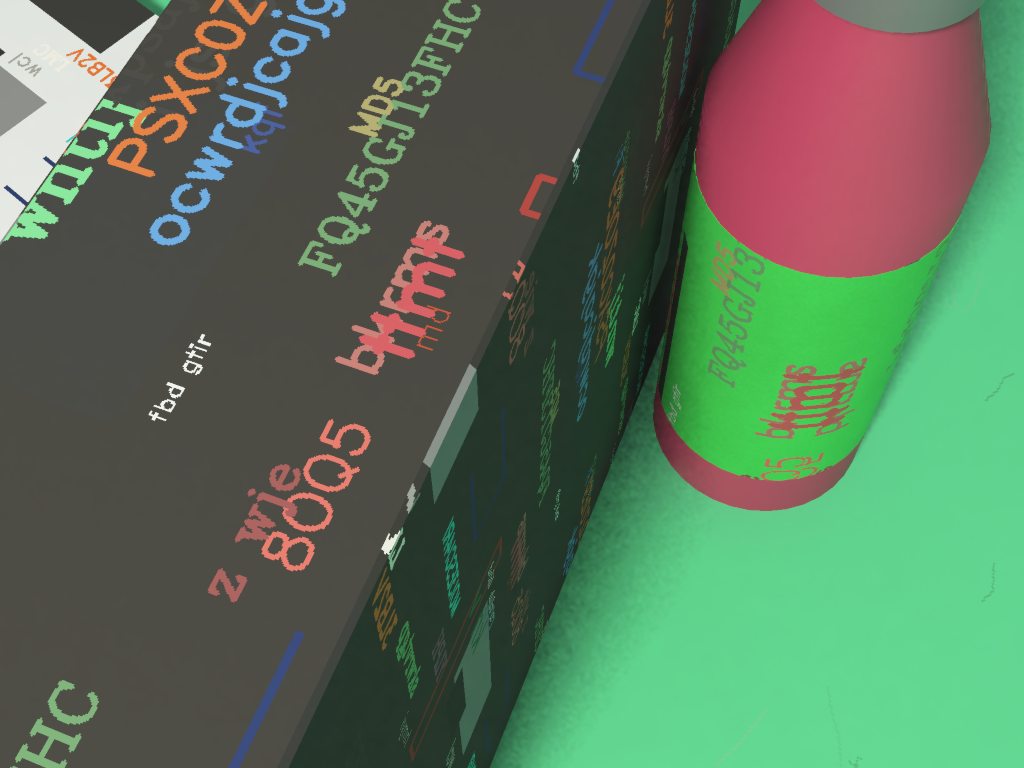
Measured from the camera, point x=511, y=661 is 27 centimeters away.
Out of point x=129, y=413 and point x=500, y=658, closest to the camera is point x=129, y=413.
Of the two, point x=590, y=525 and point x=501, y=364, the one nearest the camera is point x=501, y=364.
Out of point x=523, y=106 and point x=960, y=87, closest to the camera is point x=523, y=106.
